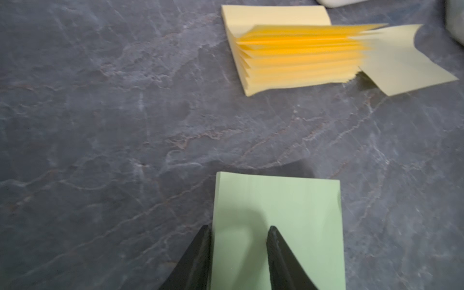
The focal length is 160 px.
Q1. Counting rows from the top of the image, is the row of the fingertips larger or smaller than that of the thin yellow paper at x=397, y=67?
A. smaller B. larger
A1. B. larger

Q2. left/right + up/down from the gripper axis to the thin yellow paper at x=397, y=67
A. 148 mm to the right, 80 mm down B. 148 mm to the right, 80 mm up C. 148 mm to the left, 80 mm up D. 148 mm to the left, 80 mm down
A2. B. 148 mm to the right, 80 mm up

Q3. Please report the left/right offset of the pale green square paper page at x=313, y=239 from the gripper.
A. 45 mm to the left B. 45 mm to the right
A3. B. 45 mm to the right

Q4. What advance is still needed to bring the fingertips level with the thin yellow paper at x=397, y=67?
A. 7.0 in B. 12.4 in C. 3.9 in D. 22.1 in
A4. C. 3.9 in

